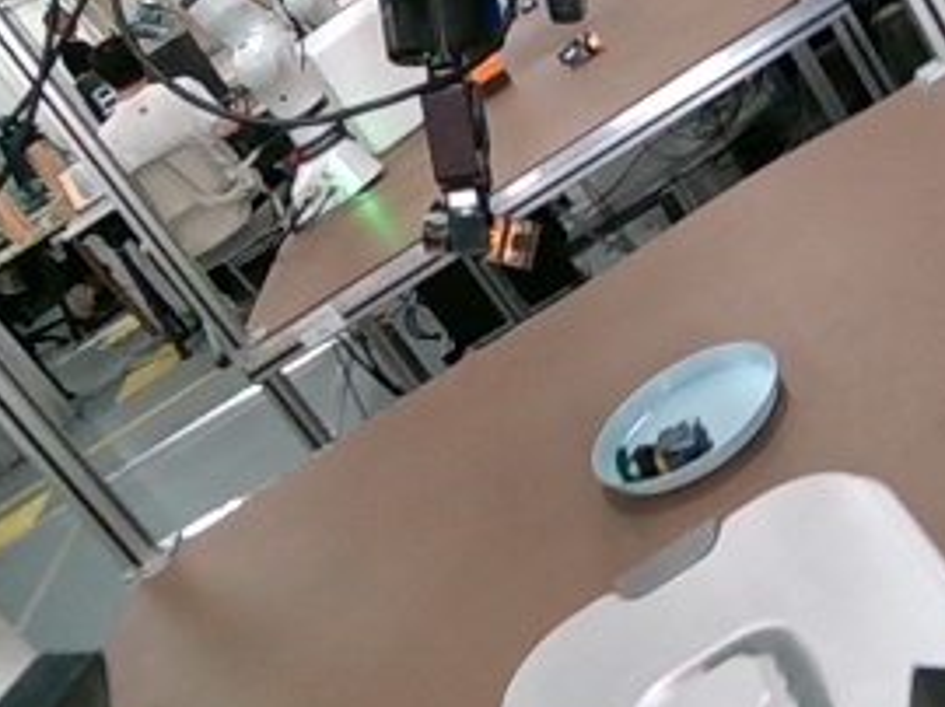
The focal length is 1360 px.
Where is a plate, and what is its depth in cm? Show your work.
Location: (722, 386)
Edge pixels: (593, 467), (778, 375)
Size in the image = √((778 − 593)² + (467 − 375)²) = 207 px
Physical size ≈ 18.2 cm
Depth = focal length × physical size / size in the image = 1360 × 18.2 / 207 = 119.6 cm
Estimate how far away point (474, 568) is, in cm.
118.8
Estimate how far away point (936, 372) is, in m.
1.053
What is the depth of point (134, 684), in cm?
137.3
